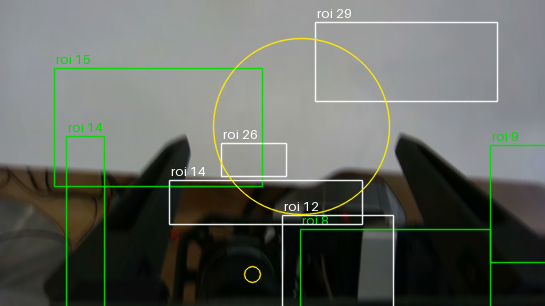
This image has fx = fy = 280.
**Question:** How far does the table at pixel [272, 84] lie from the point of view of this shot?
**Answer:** Its depth is about 353 millimetres.

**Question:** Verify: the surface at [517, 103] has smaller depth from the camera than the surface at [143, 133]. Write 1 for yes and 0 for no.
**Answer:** 0

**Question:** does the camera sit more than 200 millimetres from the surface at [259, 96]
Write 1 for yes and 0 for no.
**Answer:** 1

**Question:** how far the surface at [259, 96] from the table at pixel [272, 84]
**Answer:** About 22 millimetres apart.

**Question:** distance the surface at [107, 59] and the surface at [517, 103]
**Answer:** That's roughly 568 millimetres.

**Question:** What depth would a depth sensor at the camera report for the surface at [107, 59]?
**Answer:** It's roughly 324 millimetres from the lens.

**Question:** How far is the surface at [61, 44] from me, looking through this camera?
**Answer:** 317 millimetres or so.

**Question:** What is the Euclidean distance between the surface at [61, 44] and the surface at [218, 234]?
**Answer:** About 292 millimetres.

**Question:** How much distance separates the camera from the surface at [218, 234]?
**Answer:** 348 millimetres.

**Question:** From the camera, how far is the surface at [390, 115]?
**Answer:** 375 millimetres.

